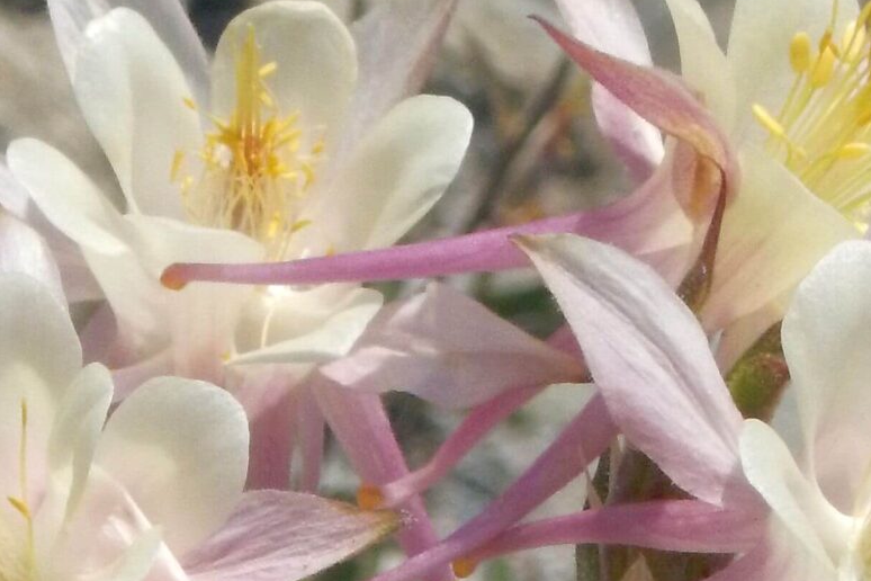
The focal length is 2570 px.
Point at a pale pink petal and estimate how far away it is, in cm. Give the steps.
Position in the image: (646, 361)
Edges: (563, 238), (726, 493)
Size in pixels = sqrt((726 - 563)**2 + (493 - 238)**2) = 303 px
True size ~ 2.1 cm
Distance from the camera = focal length * true size / size in pixels = 2570 * 2.1 / 303 = 17.8 cm
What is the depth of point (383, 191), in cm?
20.8
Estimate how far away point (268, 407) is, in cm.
20.1
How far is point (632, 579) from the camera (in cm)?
19.2
